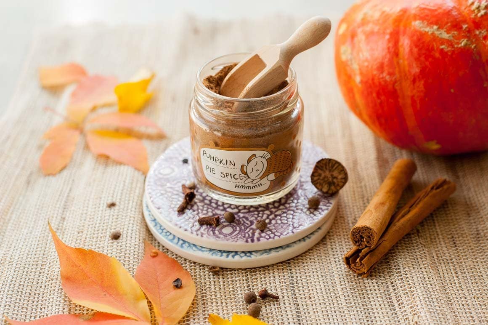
1. Does the glass jar at (245, 139) measure less than 12 centimeters from side to side?
yep
2. Give an estimate of the overall length of the ceramic coaster at (243, 229).
Best guess, 9.8 centimeters.
3. Planning a pinch grasp on the whole clove at (186, 198): how wide is it?
About 0.5 centimeters.
4. Estimate the cinnamon stick at (399, 226)'s real width, not how big it looks in the image.
About 1.1 centimeters.
5. Camera distance of the cinnamon stick at (399, 226)?
It's 41.1 centimeters away.
6. How far off is the whole clove at (186, 198) from whoever took this picture?
Close to 42.4 centimeters.
